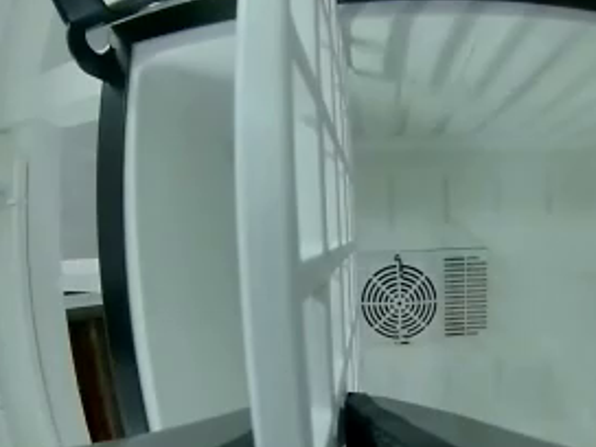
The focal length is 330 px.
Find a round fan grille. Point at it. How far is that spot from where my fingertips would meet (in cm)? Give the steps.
Where the fingertips would meet: pixel (315, 387), depth ≈ 10.7 cm
Round fan grille: pixel (397, 296), depth ≈ 34.3 cm
Forward = object depth - fingertip depth = 34.3 - 10.7 = 23.6 cm
Right of the fingertips ≈ 7.3 cm
Down from the fingertips ≈ 1.5 cm
Straight-line distance = √(forward² + right² + down²) = √(23.6² + 7.3² + 1.5²) = 24.7 cm
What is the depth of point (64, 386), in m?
1.351
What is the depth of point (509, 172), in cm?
32.9
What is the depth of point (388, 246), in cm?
34.5
